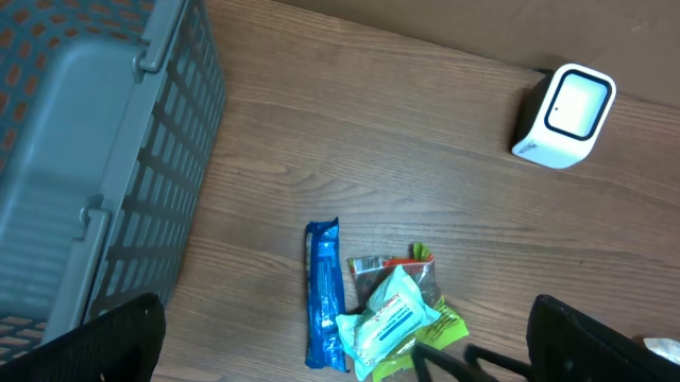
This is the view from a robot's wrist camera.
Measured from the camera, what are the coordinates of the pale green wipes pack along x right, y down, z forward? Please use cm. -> (6.5, 14.1, 39.8)
